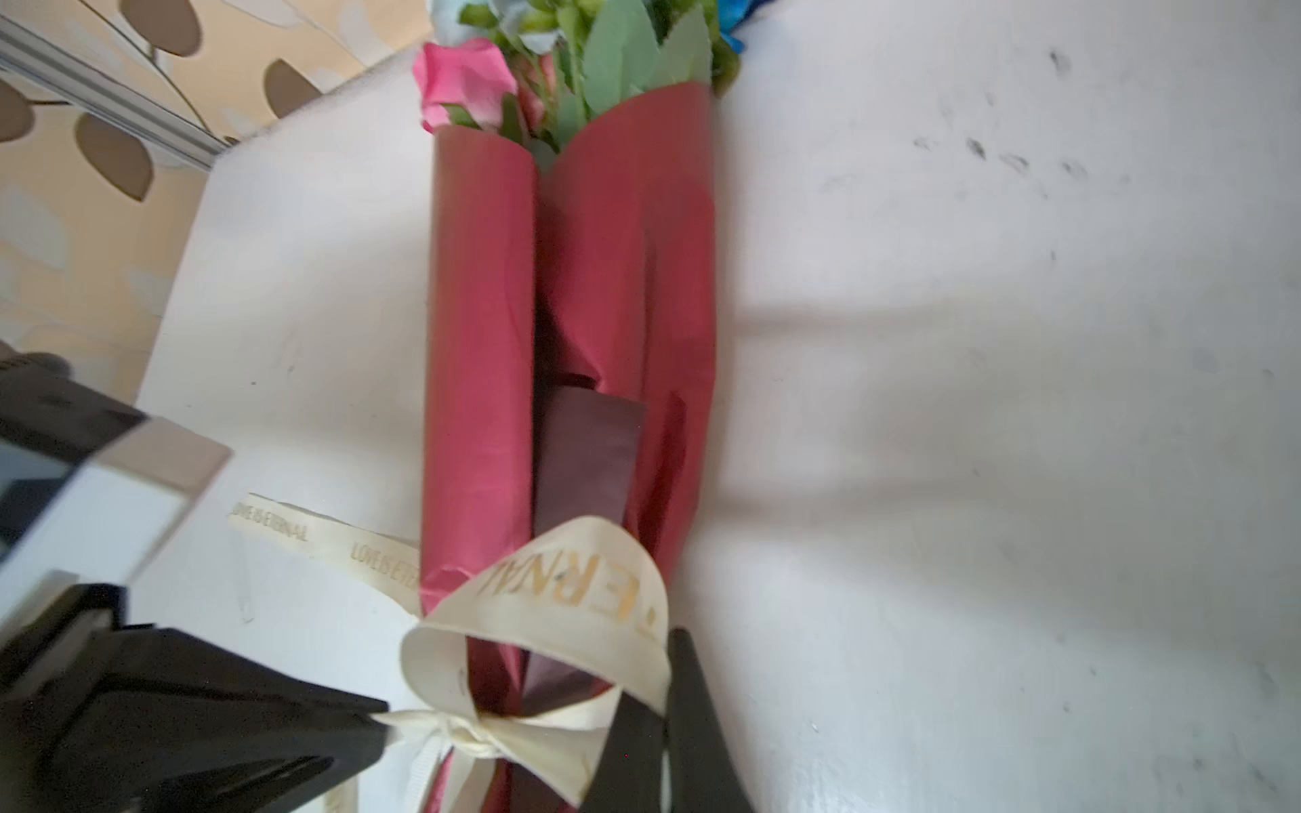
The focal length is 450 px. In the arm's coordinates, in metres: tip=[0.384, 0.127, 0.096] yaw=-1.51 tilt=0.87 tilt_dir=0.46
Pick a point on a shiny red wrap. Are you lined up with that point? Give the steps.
Shiny red wrap: pixel (571, 258)
Where the gripper would land if it went straight down: (659, 655)
Offset right in the image: about -0.045 m
Offset up in the image: about 0.116 m
Image right, in the arm's axes = (cos(yaw), sin(yaw)) = (cos(-1.51), sin(-1.51)) = (0.061, -0.998)
Image up, in the arm's axes = (-sin(yaw), cos(yaw)) = (0.998, 0.061)
Move = offset right * image right + offset up * image up = -0.045 * (0.061, -0.998) + 0.116 * (0.998, 0.061) = (0.113, 0.052) m
Goal = tip + move = (0.384, 0.127) + (0.113, 0.052) = (0.497, 0.179) m
Distance to move = sqrt(0.113^2 + 0.052^2) = 0.124 m
Lined up (within 0.02 m)? 0.124 >= 0.02, so no
